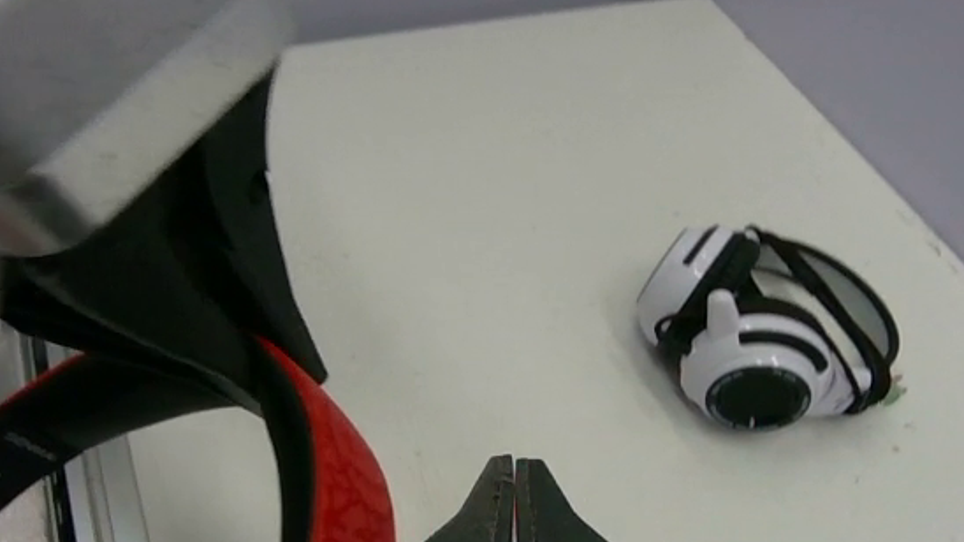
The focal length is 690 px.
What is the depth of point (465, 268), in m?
0.536
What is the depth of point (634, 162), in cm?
63.3
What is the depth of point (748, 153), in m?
0.668
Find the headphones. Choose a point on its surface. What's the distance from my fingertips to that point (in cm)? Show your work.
Where the fingertips would meet: pixel (513, 460), depth ≈ 14.9 cm
Headphones: pixel (757, 359), depth ≈ 42.5 cm
Forward = object depth − fingertip depth = 42.5 − 14.9 = 27.6 cm
Right of the fingertips ≈ 14.7 cm
Down from the fingertips ≈ -1.8 cm
Distance = √(forward² + right² + down²) = √(27.6² + 14.7² + (-1.8)²) = 31.3 cm
